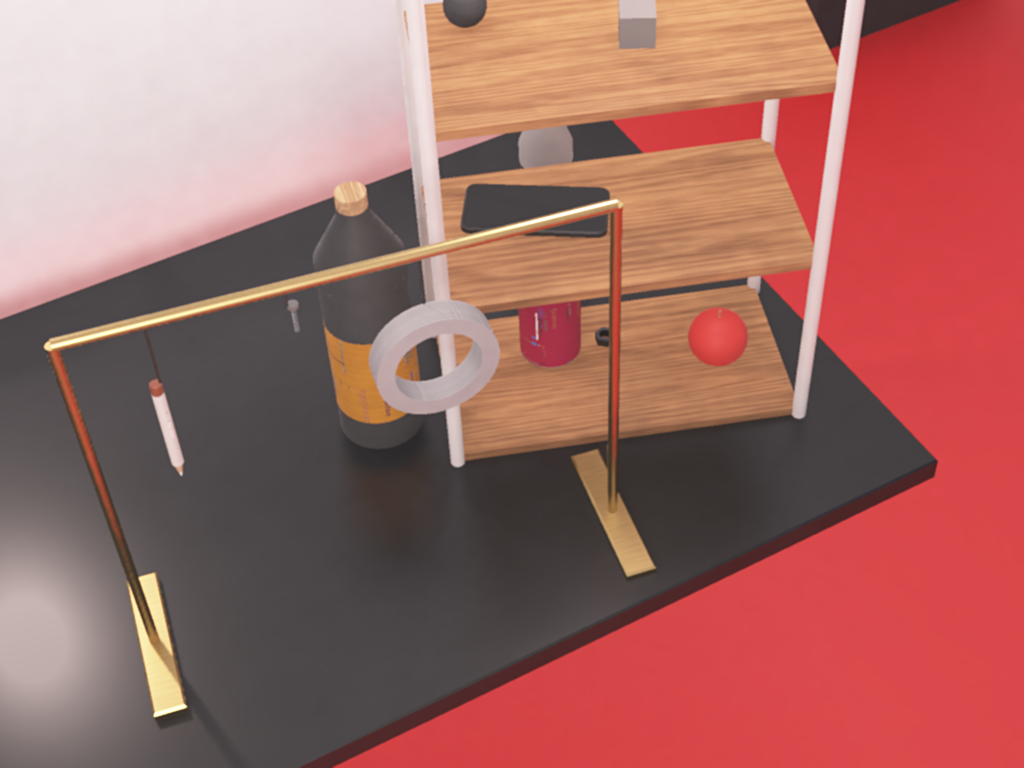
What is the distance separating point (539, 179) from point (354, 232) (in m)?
0.229

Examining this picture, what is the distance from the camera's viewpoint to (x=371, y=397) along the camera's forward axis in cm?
163.1

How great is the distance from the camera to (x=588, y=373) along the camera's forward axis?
5.700 feet

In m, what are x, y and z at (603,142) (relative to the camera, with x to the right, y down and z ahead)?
(0.113, -0.300, 2.016)

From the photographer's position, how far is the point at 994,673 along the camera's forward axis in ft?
7.406

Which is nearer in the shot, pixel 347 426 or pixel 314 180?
pixel 347 426

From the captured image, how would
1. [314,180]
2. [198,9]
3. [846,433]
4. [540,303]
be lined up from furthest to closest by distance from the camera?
[314,180] > [198,9] > [846,433] > [540,303]

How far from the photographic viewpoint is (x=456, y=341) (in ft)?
5.830

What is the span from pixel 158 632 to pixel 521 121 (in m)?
0.590

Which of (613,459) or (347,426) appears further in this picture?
(347,426)

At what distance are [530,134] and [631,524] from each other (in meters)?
0.460

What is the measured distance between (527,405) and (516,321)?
126 millimetres

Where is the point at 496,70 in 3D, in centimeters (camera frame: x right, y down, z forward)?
(-1.4, -27.3, 141.7)

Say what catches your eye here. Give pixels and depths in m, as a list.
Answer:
- phone (531,204): 1.598 m
- pen (166,424): 1.322 m

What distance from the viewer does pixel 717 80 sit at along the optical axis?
1.396m

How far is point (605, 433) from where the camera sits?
1679 millimetres

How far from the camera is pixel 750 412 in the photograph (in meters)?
1.691

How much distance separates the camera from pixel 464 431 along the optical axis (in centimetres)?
168.8
